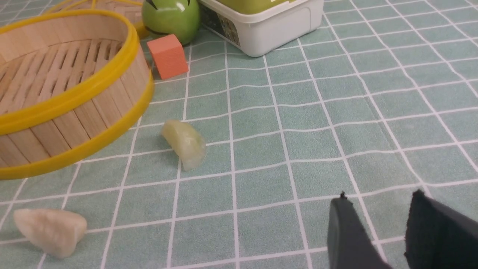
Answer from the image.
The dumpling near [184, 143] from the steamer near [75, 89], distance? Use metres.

roughly 0.106 m

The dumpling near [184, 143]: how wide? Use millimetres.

roughly 28 mm

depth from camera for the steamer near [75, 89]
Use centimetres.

roughly 29.7 cm

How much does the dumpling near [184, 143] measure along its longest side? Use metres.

roughly 0.050 m

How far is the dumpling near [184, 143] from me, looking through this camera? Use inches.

roughly 11.9 in

